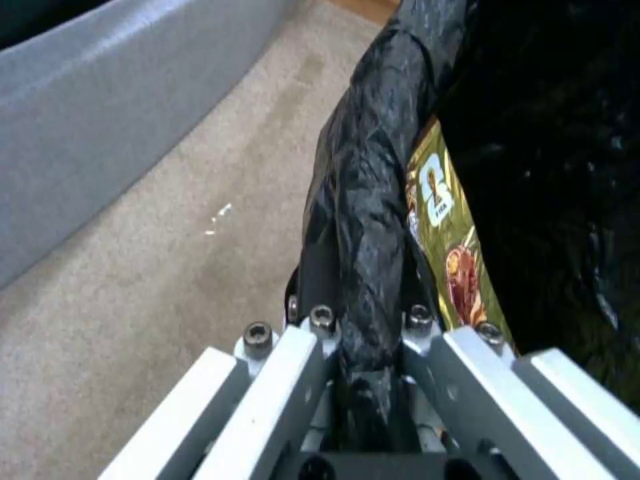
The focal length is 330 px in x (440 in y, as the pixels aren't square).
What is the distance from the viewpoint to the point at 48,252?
1.398 ft

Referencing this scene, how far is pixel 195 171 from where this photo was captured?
0.53 m

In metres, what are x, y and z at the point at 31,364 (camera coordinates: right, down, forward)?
(-0.332, 0.106, 0.372)

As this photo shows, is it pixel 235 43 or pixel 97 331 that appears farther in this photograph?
pixel 235 43

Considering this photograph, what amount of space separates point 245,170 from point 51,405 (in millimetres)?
344

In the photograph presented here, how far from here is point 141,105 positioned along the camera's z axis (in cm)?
44.6

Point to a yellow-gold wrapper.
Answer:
(447, 233)

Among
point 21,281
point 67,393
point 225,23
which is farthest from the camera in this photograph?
point 225,23

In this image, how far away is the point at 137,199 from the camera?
1.611ft

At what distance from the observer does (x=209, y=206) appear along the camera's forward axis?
0.51m

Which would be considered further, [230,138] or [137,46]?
[230,138]

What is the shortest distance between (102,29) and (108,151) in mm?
116

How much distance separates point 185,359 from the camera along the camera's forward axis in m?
0.40

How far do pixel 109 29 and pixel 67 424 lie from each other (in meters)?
0.34

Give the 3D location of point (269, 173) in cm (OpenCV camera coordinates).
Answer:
(-8.7, -8.6, 55.8)

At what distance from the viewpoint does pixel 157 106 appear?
0.47 m

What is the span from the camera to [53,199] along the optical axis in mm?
396

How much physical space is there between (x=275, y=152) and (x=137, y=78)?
23.0 centimetres
